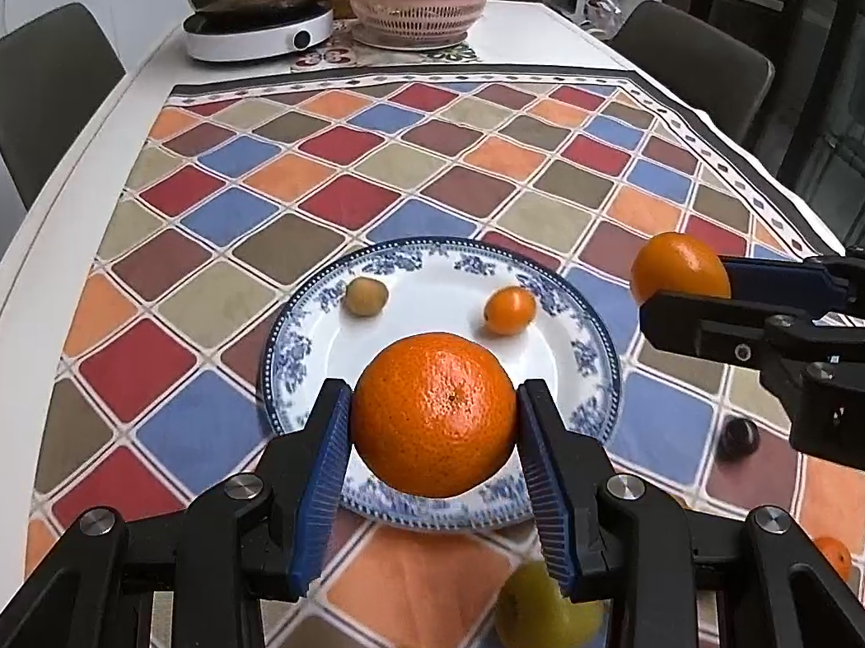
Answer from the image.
The orange @ <432, 401> less wide than 0.05 m?
1. Yes 2. No
1
How far are the orange @ <432, 401> and the pink basket @ <399, 18> from each other?
1. 0.70 m 2. 0.40 m
1
I'd like the distance from the camera to the pink basket @ <399, 18>.
1. 0.32 m 2. 0.15 m 3. 0.68 m
3
